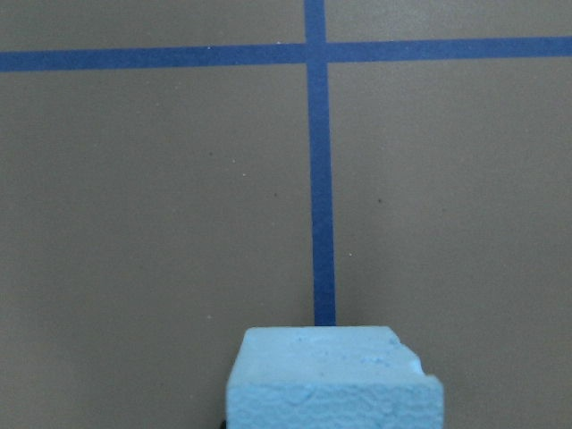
The spot at (474, 357) sits 18.9 centimetres from the camera.
Looking through the camera, the spot at (483, 325) is about 19.0 centimetres away.
The scene depth at the spot at (449, 276) is 19.1 centimetres.
The distance of the spot at (483, 325) from the spot at (474, 357) is about 1.5 centimetres.
Between the spot at (50, 20) and the spot at (548, 378), the distance is 28.9 centimetres.
The spot at (494, 48) has a depth from the camera of 20.0 centimetres.
